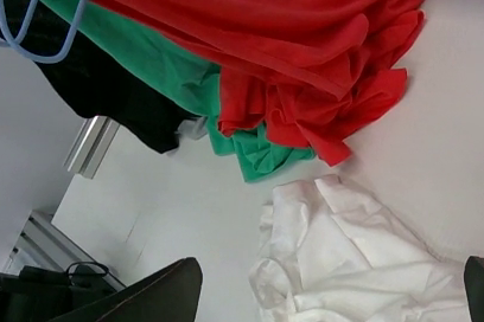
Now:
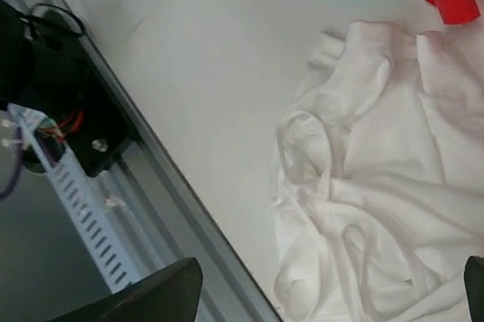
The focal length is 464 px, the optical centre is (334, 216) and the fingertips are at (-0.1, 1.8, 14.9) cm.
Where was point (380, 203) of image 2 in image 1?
[332, 299]
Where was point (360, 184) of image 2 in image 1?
[314, 291]
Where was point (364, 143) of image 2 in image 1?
[310, 264]
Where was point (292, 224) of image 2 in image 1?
out of view
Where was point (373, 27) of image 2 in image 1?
[286, 186]
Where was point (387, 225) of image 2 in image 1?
[341, 312]
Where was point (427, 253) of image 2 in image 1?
[375, 320]
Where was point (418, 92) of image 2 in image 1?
[330, 215]
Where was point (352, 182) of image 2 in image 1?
[309, 292]
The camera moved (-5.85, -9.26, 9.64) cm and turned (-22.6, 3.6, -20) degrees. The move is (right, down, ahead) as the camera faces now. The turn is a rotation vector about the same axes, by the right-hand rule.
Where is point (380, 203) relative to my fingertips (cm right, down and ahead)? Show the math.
In image 1: (332, 299)
Lens distortion: small
With the camera's turn undone = (332, 299) rotated by (22.6, -3.6, 20) degrees = (307, 106)
Parallax in y = 106 - 203 = -97 px
Pixels from centre = 106 - 216 = -110 px
Depth = (focal length · move down - pixels from centre · move ahead) / parallax = (464 · (-9.26) - (-110) · 9.64) / (-97) = (-4296.64 - (-1060.4)) / (-97) = -3236.24 / (-97) = 33.4 cm
Right of the camera = (x - centre x) · depth / focal length = (380 - 334) · 33.4 / 464 = 3.3 cm
Down from the camera = (y - centre y) · depth / focal length = (203 - 216) · 33.4 / 464 = -0.9 cm
From the fingertips = (right, down, depth) - fingertips = (3.3, -0.9, 33.4) - (-0.1, 1.8, 14.9) = (3.4, -2.7, 18.5) cm
Between the fingers? no
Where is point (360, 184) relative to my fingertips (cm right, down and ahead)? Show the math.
In image 1: (314, 291)
Lens distortion: small
With the camera's turn undone = (314, 291) rotated by (22.6, -3.6, 20) degrees = (292, 92)
Parallax in y = 92 - 184 = -92 px
Pixels from centre = 92 - 216 = -124 px
Depth = (focal length · move down - pixels from centre · move ahead) / parallax = (464 · (-9.26) - (-124) · 9.64) / (-92) = (-4296.64 - (-1195.36)) / (-92) = -3101.28 / (-92) = 33.7 cm
Right of the camera = (x - centre x) · depth / focal length = (360 - 334) · 33.7 / 464 = 1.9 cm
Down from the camera = (y - centre y) · depth / focal length = (184 - 216) · 33.7 / 464 = -2.3 cm
From the fingertips = (right, down, depth) - fingertips = (1.9, -2.3, 33.7) - (-0.1, 1.8, 14.9) = (2.0, -4.1, 18.8) cm
Between the fingers? no
